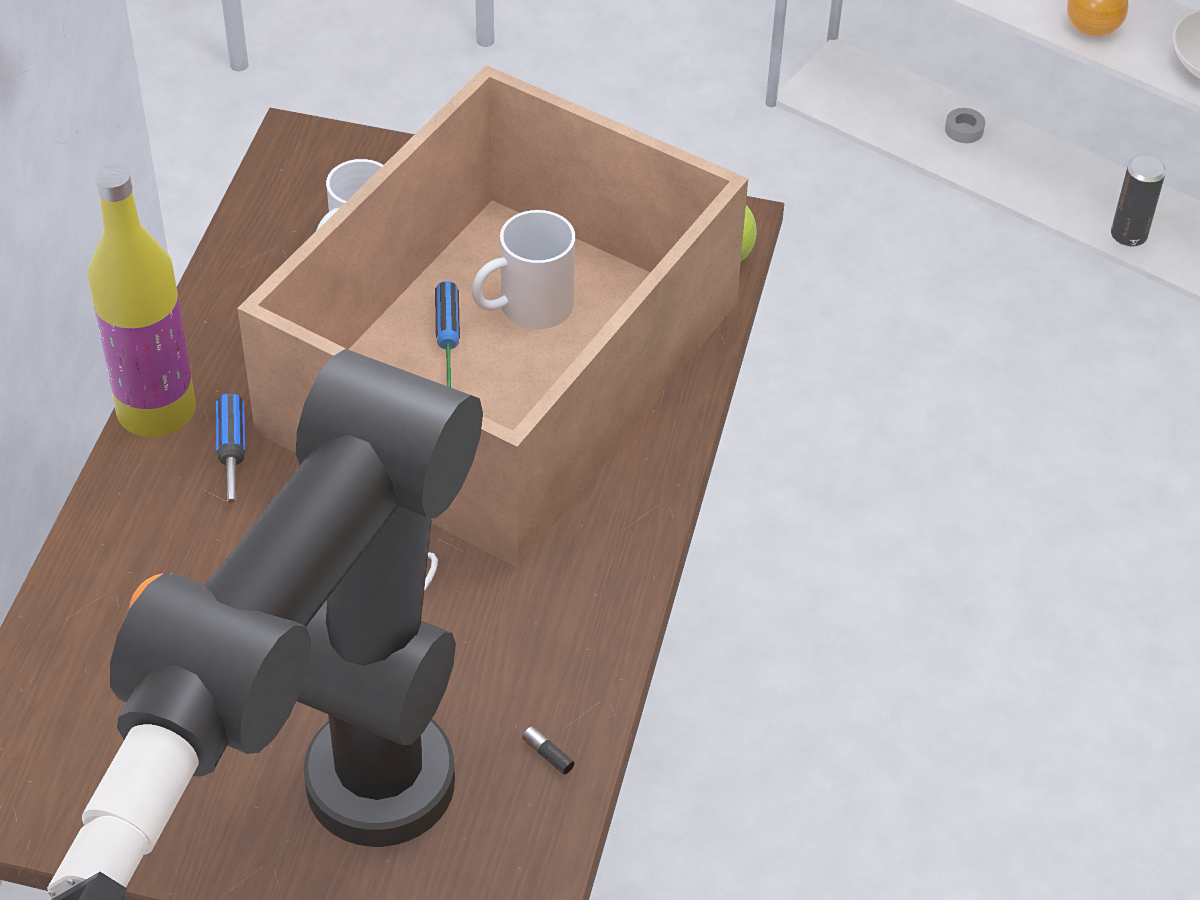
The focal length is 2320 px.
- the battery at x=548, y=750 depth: 1.97 m
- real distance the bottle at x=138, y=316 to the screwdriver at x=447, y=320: 0.33 m
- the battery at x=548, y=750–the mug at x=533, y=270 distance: 0.51 m
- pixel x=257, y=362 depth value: 2.12 m
